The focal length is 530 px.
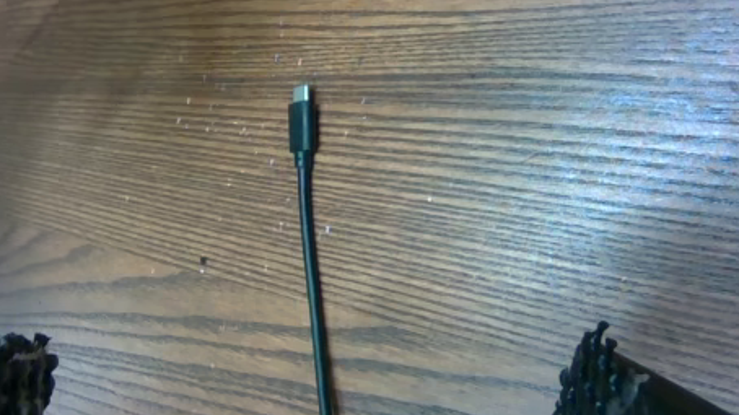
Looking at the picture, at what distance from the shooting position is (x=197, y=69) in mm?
241

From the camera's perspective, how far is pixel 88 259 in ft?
0.90

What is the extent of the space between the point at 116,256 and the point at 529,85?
0.698ft

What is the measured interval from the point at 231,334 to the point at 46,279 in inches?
5.67

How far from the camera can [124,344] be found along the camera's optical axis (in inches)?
10.14

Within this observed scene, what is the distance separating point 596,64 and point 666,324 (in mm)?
78

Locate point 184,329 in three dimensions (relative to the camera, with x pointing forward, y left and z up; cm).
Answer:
(23.8, 8.5, -5.6)

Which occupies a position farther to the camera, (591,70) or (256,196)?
(256,196)

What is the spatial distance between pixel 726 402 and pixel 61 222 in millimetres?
304

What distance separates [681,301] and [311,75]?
0.478ft

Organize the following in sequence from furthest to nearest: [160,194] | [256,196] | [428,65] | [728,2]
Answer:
[160,194], [256,196], [428,65], [728,2]

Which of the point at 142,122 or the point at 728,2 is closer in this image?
the point at 728,2

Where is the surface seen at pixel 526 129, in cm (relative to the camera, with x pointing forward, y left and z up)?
(17.4, -5.0, 2.5)

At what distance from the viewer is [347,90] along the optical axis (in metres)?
0.20

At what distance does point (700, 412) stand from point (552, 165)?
4.17 inches

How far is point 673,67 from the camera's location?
0.515 feet

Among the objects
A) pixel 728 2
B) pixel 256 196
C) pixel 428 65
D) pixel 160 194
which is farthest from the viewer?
pixel 160 194

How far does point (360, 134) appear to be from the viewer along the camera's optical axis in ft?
0.66

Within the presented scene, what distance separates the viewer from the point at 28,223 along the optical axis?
302 mm

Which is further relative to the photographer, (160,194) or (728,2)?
(160,194)

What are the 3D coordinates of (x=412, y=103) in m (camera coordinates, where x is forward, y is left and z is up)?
(0.192, -0.015, 0.038)

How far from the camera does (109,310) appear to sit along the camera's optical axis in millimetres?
263

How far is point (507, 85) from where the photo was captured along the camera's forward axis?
0.582ft
